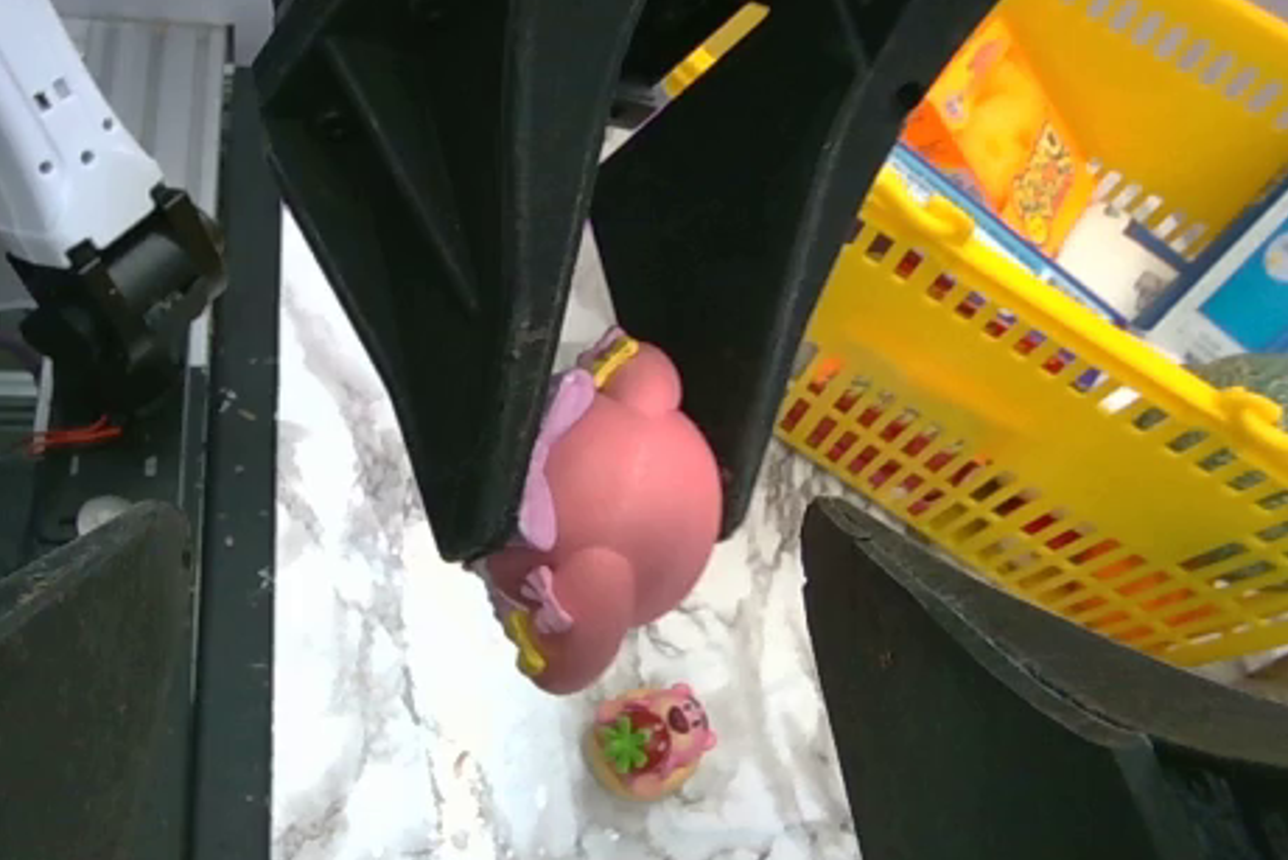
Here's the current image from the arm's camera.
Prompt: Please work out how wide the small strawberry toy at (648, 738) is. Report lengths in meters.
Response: 0.061 m

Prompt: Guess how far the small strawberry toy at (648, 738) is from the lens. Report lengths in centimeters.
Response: Estimated at 52.5 cm.

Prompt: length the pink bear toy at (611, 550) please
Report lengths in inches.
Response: Around 2.2 in, longest side.

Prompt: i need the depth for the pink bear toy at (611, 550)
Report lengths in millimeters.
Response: The depth is 164 mm.

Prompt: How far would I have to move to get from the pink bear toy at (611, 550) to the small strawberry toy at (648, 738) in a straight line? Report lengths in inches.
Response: They're about 15.4 in apart.

